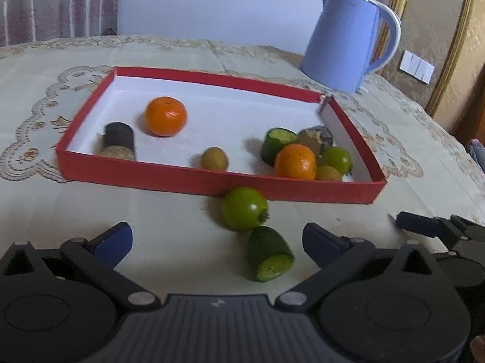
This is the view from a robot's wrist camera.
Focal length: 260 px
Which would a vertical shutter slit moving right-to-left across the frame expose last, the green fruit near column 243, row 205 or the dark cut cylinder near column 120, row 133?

The dark cut cylinder.

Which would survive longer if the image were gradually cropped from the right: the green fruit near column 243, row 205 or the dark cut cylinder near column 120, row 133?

The dark cut cylinder.

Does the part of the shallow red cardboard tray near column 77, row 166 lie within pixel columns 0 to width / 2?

Yes.

